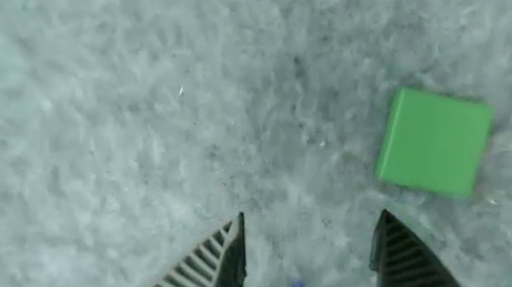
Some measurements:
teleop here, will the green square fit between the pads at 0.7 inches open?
No.
